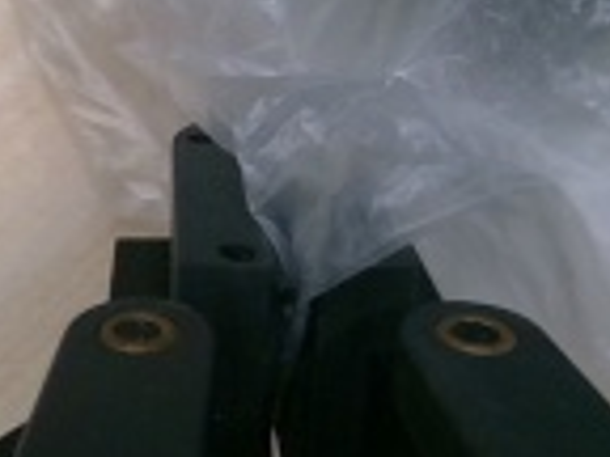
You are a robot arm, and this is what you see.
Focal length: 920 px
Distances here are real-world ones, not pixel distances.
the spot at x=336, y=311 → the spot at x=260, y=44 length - 2 in
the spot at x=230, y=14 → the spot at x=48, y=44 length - 1 in
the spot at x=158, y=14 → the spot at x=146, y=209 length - 1 in
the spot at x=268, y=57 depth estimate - 5 in
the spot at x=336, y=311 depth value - 3 in
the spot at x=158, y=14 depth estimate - 5 in
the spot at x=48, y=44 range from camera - 5 in
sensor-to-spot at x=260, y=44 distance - 5 in
